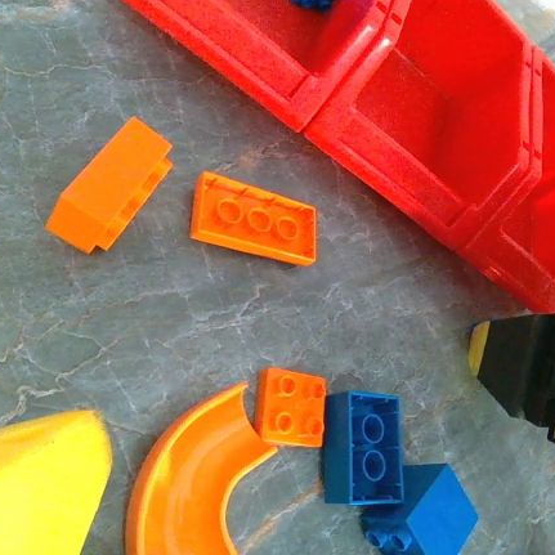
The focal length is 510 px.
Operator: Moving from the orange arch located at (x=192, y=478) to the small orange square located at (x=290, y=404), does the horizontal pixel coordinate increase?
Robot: yes
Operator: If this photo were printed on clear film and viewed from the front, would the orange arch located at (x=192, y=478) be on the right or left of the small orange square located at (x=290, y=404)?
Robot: left
